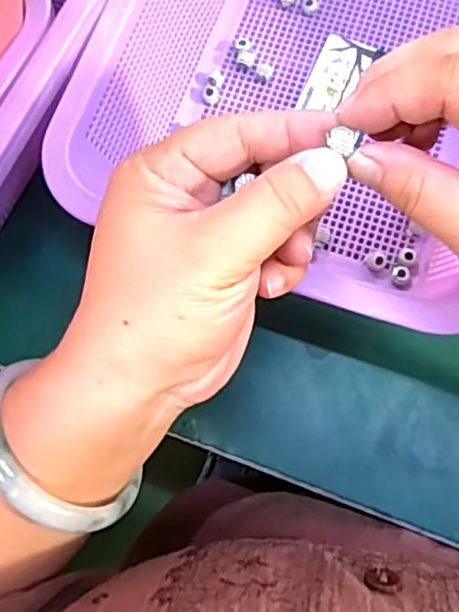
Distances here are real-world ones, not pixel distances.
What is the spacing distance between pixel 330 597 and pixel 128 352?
10.0cm

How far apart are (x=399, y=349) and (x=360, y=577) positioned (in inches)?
5.60

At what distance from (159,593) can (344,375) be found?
0.157 meters

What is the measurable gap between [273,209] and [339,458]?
178mm

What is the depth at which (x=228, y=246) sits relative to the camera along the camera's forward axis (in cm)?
18.7

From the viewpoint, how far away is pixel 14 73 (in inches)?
11.21

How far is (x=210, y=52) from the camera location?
370 mm

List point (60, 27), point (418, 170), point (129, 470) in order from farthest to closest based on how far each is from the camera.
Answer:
point (60, 27) → point (129, 470) → point (418, 170)

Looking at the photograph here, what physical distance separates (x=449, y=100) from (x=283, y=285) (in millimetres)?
86

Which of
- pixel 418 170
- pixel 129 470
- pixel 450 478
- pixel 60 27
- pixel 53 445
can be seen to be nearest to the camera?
pixel 418 170

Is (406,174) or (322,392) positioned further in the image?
(322,392)

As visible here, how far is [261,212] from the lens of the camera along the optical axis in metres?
0.189

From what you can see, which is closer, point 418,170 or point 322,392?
point 418,170

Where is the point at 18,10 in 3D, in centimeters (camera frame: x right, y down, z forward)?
(-9.9, -13.9, 28.6)

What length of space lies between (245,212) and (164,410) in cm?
7.5

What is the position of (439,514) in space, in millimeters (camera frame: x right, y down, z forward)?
(106, 104, 318)

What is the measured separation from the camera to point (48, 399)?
0.691ft

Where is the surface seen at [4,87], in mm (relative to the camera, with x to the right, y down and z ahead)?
(-103, -101, 284)

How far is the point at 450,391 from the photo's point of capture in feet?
1.074

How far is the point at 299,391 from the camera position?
0.334 metres

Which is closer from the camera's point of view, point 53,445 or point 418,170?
point 418,170

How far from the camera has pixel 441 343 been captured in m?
0.330

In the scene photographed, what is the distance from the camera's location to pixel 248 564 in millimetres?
222
